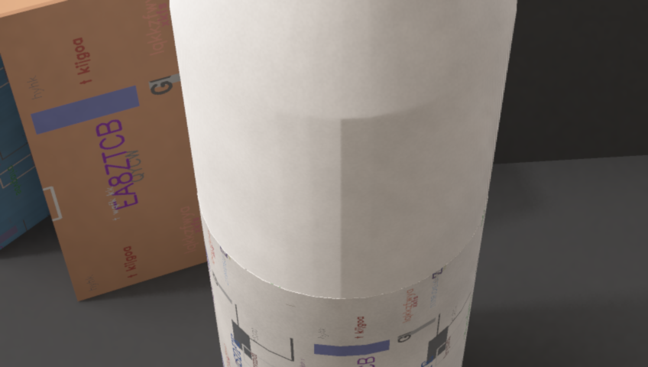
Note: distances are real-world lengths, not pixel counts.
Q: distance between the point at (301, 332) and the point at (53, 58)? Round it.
About 13 centimetres.

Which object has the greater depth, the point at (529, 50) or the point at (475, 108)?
The point at (529, 50).

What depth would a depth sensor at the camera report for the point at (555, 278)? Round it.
About 54 centimetres.

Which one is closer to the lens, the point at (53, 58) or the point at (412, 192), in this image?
The point at (412, 192).

